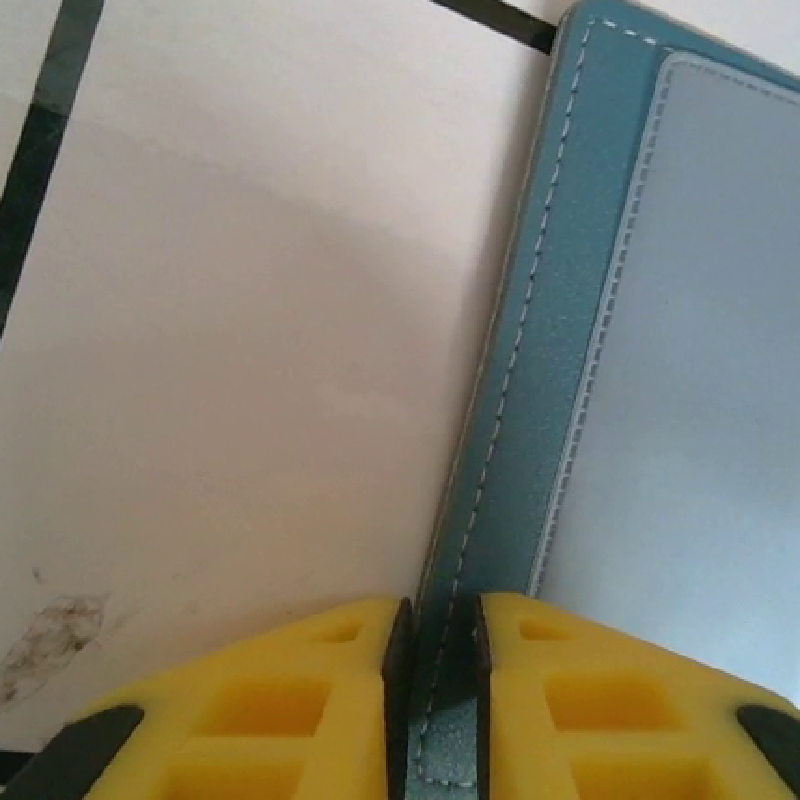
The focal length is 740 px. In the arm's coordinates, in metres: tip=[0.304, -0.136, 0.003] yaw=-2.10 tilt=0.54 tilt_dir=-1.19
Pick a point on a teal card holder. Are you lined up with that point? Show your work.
Teal card holder: pixel (534, 372)
Where the gripper would land: (438, 625)
Error right in the image ≈ 0.013 m
Error up in the image ≈ 0.032 m
Image right, in the arm's axes = (cos(yaw), sin(yaw)) = (cos(-2.10), sin(-2.10)) = (-0.505, -0.863)
Image up, in the arm's axes = (-sin(yaw), cos(yaw)) = (0.863, -0.505)
Move = error right * image right + error up * image up = 0.013 * (-0.505, -0.863) + 0.032 * (0.863, -0.505) = (0.021, -0.027) m
Target = tip + move = (0.304, -0.136) + (0.021, -0.027) = (0.325, -0.163) m
Length of the move = sqrt(0.021^2 + (-0.027)^2) = 0.034 m
Lined up (within 0.02 m)? 0.034 >= 0.02, so no
